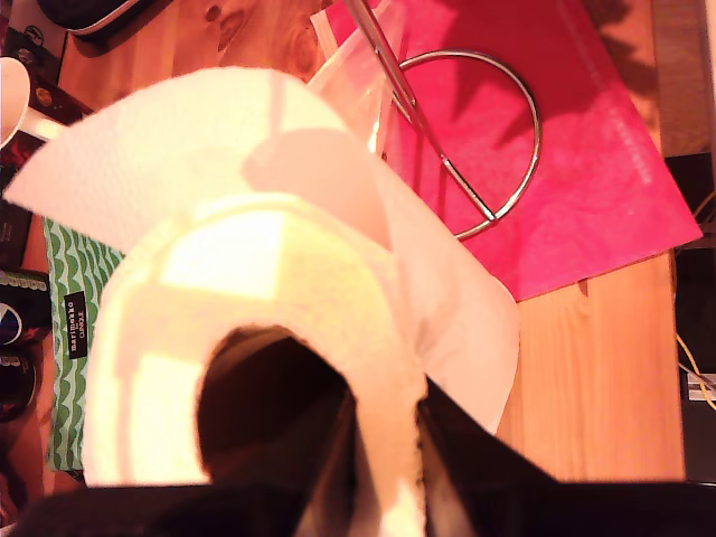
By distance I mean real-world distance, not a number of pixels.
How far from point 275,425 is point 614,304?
0.231 m

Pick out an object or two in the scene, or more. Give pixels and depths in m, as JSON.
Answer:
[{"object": "roll", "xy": [269, 291], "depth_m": 0.099}]

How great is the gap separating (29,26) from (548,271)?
1.639 feet

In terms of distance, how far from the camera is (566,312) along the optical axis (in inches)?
11.59

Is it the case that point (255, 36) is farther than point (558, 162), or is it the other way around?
point (255, 36)

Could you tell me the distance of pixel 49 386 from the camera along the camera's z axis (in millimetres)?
427

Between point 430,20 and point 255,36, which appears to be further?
point 255,36

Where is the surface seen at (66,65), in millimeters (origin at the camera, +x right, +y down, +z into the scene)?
(-291, -203, 493)

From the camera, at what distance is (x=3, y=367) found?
1.332ft

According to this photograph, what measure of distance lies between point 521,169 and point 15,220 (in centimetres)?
43.8

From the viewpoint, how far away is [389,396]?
9.4 centimetres

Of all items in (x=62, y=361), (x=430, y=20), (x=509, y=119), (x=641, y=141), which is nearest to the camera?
(x=641, y=141)

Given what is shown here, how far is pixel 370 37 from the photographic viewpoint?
0.222 m

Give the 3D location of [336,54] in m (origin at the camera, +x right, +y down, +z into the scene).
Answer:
(-0.022, -0.161, 0.372)

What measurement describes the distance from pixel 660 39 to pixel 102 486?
35.6 cm

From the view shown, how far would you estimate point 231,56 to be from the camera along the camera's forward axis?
1.377 feet

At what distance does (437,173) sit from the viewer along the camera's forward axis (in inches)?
13.26

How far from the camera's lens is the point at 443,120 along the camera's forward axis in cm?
34.2
